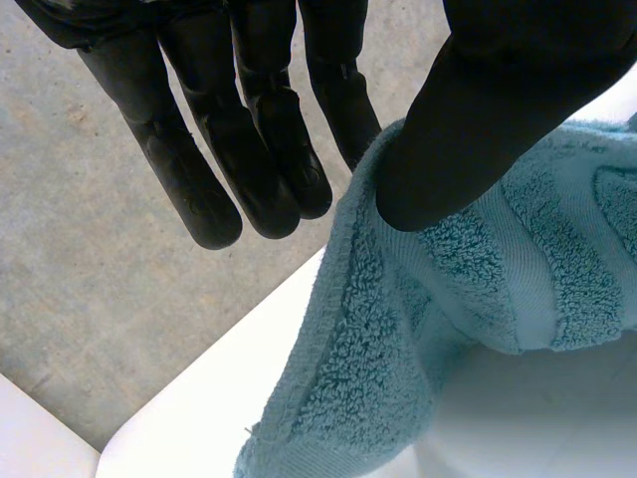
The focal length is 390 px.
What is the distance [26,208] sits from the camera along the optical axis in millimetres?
559

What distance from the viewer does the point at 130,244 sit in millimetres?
616

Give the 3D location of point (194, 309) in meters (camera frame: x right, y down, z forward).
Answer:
(-0.212, 0.114, 0.662)

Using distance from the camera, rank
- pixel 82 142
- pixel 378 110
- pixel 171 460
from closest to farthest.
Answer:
pixel 171 460 → pixel 82 142 → pixel 378 110

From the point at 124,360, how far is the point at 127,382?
0.124 feet

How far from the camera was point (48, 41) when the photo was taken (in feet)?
1.821

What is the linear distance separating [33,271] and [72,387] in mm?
190

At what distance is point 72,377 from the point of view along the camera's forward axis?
60.0 centimetres

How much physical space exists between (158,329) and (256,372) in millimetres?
221

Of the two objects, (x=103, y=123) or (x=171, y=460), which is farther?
(x=103, y=123)

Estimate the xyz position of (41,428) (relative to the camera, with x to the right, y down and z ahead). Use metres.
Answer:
(-0.387, 0.260, 0.539)

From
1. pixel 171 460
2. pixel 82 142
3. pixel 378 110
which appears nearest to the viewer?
pixel 171 460

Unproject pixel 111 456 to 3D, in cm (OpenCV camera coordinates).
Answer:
(-30.3, 31.3, 56.5)

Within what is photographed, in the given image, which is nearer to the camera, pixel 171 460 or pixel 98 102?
pixel 171 460

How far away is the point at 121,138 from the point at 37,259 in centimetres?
21.7

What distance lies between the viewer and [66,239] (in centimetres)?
58.1

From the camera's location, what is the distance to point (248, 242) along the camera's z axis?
2.258 feet

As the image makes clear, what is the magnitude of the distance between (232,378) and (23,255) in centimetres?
35.4

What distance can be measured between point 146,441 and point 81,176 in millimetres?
396

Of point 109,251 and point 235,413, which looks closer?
point 235,413

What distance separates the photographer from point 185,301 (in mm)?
656

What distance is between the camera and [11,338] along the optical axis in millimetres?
565

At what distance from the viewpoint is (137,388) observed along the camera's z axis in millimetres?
638
